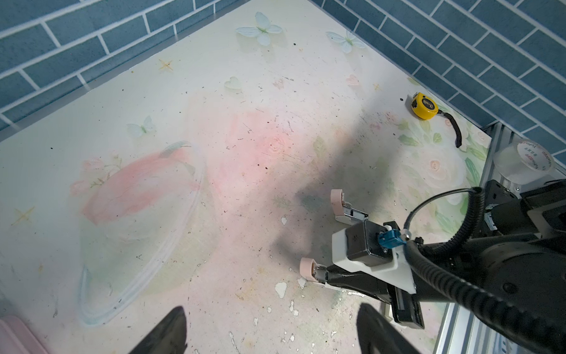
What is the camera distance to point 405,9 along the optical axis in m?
0.593

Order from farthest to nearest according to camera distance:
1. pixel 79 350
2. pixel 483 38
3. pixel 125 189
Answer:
1. pixel 483 38
2. pixel 125 189
3. pixel 79 350

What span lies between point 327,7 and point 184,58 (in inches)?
19.00

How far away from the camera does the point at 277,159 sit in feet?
1.309

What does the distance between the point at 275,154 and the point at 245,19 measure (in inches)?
13.93

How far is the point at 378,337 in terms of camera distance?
0.072m

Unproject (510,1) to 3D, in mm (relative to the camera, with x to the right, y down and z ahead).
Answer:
(475, -342, 500)

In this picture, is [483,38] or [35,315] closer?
[35,315]

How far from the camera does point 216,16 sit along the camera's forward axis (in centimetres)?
52.7

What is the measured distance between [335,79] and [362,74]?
0.087 m

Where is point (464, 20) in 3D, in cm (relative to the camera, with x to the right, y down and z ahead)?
(42.6, -34.3, 55.1)

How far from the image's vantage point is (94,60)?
0.372 metres

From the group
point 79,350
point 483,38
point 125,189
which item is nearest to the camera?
point 79,350

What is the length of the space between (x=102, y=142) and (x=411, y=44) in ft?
2.522

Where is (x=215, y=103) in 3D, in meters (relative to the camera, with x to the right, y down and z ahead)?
(-0.133, -0.133, 0.415)

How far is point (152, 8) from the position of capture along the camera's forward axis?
0.408 metres

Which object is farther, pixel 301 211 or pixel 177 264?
pixel 301 211

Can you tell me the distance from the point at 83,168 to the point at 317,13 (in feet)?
2.149

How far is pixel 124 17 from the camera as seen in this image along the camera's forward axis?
0.376 meters

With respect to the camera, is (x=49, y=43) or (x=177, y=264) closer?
(x=177, y=264)

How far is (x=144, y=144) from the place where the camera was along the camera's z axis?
34.5 cm

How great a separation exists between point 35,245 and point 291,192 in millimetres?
368

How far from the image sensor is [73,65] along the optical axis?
13.80 inches
